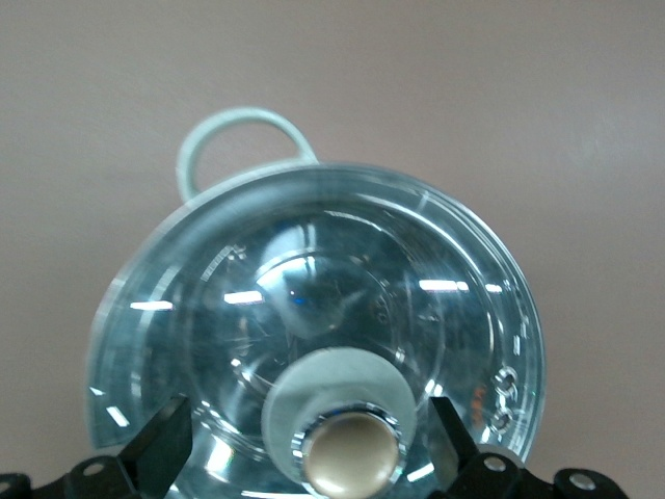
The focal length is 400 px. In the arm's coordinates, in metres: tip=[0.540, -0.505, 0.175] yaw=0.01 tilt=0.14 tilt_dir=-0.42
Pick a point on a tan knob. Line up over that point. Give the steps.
Tan knob: at (351, 451)
Spot straight below the gripper: (310, 405)
Error right in the image ≈ 0.015 m
Error up in the image ≈ -0.015 m
Image right, in the arm's axes = (cos(yaw), sin(yaw)) = (cos(0.01), sin(0.01)) = (1.000, 0.010)
Image up, in the arm's axes = (-sin(yaw), cos(yaw)) = (-0.010, 1.000)
Move = error right × image right + error up × image up = 0.015 × (1.000, 0.010) + (-0.015) × (-0.010, 1.000) = (0.015, -0.015) m
New position = tip + move = (0.540, -0.505) + (0.015, -0.015) = (0.555, -0.520) m
Length of the move = √(0.015² + (-0.015)²) = 0.021 m
Lined up before moving (within 0.02 m)? 0.021 ≥ 0.02, so no
